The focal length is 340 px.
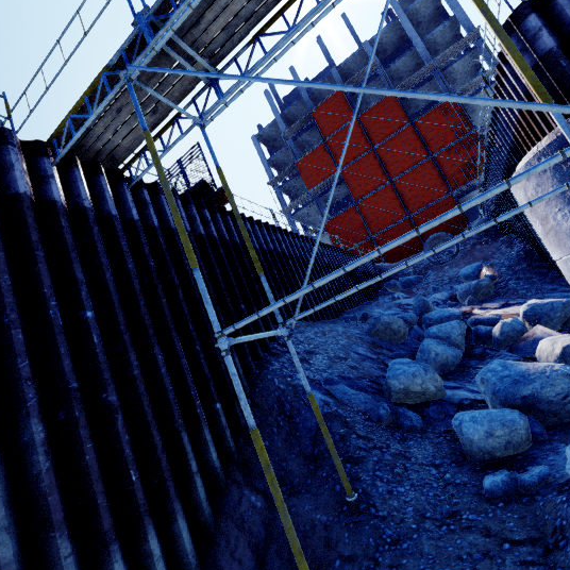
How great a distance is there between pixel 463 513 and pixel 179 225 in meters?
4.87

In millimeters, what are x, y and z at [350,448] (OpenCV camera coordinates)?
(1117, 2810, 5803)

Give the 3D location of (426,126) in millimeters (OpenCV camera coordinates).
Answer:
(13237, -14826, 32602)

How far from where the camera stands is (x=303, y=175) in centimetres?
3849

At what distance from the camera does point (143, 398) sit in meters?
5.15

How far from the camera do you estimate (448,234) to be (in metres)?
22.4

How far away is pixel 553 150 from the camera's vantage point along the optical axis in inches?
186

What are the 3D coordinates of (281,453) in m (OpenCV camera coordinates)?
(-0.08, 3.13, 6.22)

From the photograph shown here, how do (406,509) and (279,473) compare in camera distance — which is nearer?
(406,509)

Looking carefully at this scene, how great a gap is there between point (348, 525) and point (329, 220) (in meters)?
34.2

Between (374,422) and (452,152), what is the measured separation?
32002 mm

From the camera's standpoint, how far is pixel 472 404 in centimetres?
642

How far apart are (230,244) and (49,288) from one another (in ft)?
17.1

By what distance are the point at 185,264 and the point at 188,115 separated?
118 inches

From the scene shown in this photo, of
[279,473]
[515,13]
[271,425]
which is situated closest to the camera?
[279,473]

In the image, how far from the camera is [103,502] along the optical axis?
4073 mm

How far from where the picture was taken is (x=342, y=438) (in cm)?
605

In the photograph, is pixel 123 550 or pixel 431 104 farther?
pixel 431 104

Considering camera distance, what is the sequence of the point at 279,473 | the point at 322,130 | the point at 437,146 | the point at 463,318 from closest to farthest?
the point at 279,473 → the point at 463,318 → the point at 437,146 → the point at 322,130

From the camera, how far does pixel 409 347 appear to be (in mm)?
10235

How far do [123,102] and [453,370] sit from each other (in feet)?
30.7

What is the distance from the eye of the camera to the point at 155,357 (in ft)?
18.7

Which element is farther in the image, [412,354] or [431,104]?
[431,104]
